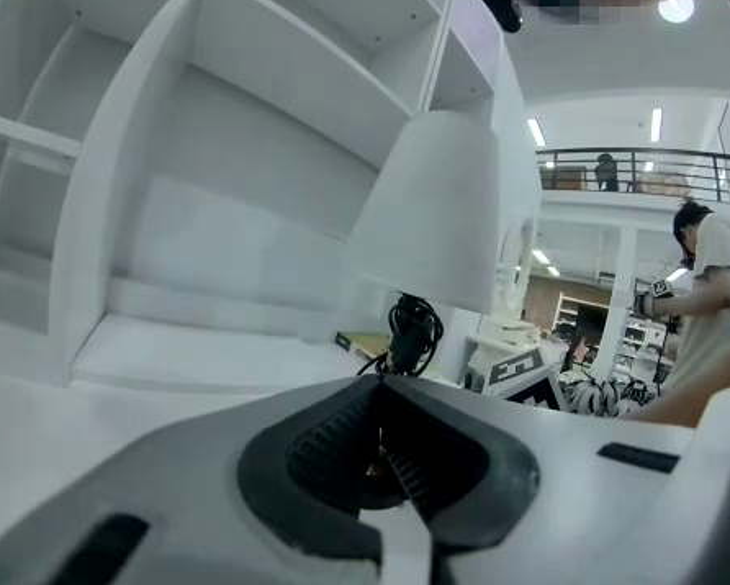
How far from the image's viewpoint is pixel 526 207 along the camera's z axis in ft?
4.904

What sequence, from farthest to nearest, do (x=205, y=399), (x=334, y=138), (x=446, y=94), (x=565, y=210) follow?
(x=565, y=210)
(x=446, y=94)
(x=334, y=138)
(x=205, y=399)

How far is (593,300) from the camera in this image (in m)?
4.554

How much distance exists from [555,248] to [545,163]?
1.975 m

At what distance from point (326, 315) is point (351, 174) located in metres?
0.371

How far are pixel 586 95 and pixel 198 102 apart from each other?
600.1 centimetres

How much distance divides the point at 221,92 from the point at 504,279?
153.7cm

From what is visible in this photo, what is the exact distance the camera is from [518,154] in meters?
1.254

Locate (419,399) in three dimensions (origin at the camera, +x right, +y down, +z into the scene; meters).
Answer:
(0.021, 0.042, 0.092)

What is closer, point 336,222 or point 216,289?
point 216,289

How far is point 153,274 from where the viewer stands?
0.381 metres

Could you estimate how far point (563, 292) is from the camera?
502.2cm

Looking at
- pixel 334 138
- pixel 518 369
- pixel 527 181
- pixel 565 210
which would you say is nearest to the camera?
pixel 518 369

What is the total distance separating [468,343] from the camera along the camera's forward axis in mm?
1307

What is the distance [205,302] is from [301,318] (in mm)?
221

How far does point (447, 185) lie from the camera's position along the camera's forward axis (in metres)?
0.175

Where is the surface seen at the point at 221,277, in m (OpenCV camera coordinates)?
(-0.290, -0.024, 0.467)

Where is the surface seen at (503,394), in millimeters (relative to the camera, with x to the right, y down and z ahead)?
(106, 82, 175)

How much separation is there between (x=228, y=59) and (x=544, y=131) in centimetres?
643.4

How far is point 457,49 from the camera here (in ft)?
1.350

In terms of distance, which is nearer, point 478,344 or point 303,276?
point 303,276

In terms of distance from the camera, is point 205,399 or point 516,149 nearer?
point 205,399

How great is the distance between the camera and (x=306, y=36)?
219 mm
